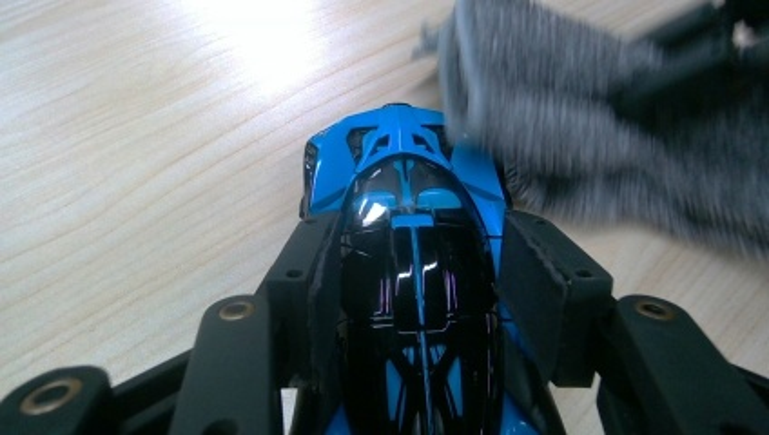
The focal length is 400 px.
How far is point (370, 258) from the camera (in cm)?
9.1
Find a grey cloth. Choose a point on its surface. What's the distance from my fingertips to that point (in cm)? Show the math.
Where the fingertips would meet: pixel (418, 243), depth ≈ 11.4 cm
Grey cloth: pixel (532, 67), depth ≈ 13.3 cm
Forward = object depth − fingertip depth = 13.3 − 11.4 = 1.9 cm
Right of the fingertips ≈ 4.0 cm
Down from the fingertips ≈ -5.8 cm
Total distance = √(forward² + right² + down²) = √(1.9² + 4.0² + (-5.8)²) = 7.3 cm
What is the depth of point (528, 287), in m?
0.079
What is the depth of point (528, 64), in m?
0.132
